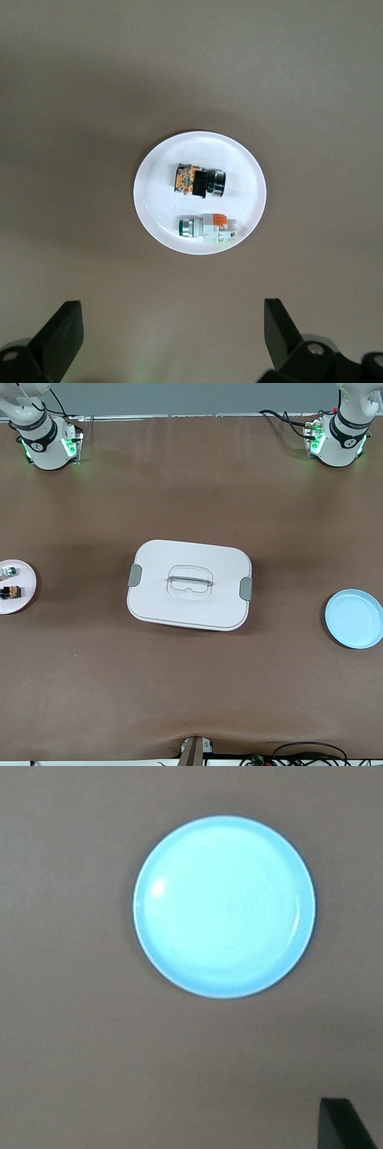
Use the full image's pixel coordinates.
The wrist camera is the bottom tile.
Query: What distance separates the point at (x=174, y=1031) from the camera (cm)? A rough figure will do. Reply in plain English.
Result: The point at (x=174, y=1031) lies at roughly 63 cm from the camera.
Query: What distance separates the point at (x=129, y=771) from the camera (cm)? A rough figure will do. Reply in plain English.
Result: The point at (x=129, y=771) lies at roughly 62 cm from the camera.
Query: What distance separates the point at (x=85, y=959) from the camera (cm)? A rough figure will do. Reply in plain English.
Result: The point at (x=85, y=959) lies at roughly 63 cm from the camera.
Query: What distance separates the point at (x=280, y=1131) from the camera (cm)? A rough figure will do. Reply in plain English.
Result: The point at (x=280, y=1131) lies at roughly 64 cm from the camera.
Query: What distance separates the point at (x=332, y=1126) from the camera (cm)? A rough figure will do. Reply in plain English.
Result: The point at (x=332, y=1126) lies at roughly 14 cm from the camera.
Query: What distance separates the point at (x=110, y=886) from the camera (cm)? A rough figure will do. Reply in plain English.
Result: The point at (x=110, y=886) lies at roughly 63 cm from the camera.
